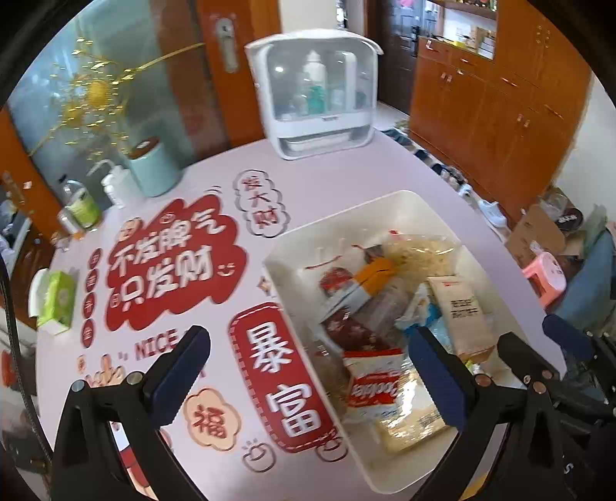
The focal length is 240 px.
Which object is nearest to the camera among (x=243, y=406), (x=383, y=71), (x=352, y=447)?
(x=352, y=447)

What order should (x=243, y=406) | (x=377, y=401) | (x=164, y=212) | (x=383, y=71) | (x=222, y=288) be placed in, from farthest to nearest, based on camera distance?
1. (x=383, y=71)
2. (x=164, y=212)
3. (x=222, y=288)
4. (x=243, y=406)
5. (x=377, y=401)

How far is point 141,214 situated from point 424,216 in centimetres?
60.8

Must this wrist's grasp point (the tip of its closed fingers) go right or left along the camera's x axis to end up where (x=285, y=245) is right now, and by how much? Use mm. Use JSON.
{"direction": "left", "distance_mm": 26}

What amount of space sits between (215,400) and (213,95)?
66.4cm

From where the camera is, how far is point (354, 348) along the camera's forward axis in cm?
23.9

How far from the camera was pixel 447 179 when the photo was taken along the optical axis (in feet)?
4.958

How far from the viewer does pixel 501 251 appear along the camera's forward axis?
0.349 meters

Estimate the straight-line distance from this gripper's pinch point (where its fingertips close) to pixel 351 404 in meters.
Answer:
0.129

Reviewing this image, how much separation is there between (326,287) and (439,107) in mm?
1973

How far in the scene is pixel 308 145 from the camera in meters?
0.499

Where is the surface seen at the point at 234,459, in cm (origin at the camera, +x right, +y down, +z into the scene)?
(-9.1, 25.3, 21.3)

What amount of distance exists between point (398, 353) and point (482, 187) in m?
1.841

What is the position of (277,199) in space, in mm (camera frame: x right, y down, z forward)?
(-56, -121, 453)

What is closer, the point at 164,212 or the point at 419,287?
the point at 419,287

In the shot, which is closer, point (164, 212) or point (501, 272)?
point (501, 272)

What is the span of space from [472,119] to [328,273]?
5.869ft

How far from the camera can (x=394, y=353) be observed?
0.742 feet

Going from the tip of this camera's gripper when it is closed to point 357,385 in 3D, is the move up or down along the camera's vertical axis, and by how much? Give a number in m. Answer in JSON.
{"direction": "down", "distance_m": 0.084}

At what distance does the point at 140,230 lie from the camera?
446 millimetres

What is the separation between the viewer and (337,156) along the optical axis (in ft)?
1.718

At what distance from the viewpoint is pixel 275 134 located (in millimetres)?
453

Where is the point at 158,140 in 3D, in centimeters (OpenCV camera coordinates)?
(-35.3, -28.9, 43.2)

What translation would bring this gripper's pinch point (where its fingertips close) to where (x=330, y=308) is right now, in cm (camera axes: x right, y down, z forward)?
(2.8, 2.0, 14.0)

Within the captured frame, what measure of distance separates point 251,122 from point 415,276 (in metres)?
0.574

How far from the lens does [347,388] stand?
221 millimetres

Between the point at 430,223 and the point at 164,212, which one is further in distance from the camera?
the point at 164,212
